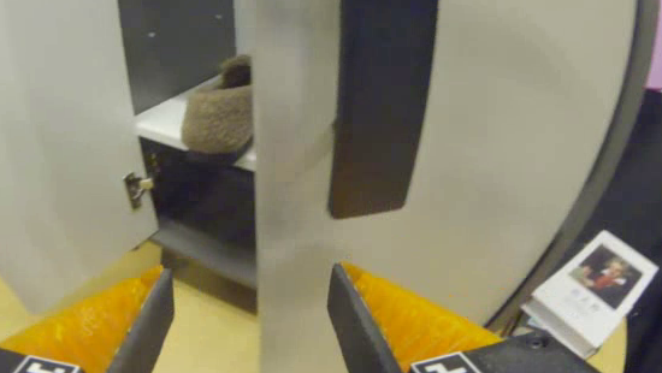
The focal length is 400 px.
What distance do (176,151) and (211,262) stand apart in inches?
7.38

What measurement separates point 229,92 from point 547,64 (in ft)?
0.861

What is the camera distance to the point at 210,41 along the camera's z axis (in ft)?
1.766

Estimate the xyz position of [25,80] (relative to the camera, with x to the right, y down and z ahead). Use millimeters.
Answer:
(-275, -102, 256)

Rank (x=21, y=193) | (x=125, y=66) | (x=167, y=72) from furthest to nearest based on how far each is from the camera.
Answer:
1. (x=167, y=72)
2. (x=125, y=66)
3. (x=21, y=193)

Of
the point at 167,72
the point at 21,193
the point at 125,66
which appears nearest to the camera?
the point at 21,193

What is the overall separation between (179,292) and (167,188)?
0.199 meters

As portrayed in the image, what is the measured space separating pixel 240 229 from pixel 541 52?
470 mm

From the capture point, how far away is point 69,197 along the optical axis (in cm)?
35.3

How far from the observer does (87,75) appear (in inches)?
12.69

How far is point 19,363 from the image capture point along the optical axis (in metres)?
0.057

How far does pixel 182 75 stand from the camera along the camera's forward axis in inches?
19.79

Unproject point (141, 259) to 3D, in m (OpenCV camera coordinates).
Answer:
(-0.323, 0.158, 0.612)

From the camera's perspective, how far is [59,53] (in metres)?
0.279

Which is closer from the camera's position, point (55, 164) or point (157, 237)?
point (55, 164)

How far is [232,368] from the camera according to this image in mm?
467

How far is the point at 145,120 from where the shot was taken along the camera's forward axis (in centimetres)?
42.9

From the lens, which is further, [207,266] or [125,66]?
[207,266]

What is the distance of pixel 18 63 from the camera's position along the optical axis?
0.241 metres

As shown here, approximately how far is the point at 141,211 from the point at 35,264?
0.575 feet

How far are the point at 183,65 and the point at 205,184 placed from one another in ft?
0.744

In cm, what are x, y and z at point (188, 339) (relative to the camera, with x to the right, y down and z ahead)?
(-18.9, 26.2, 49.4)
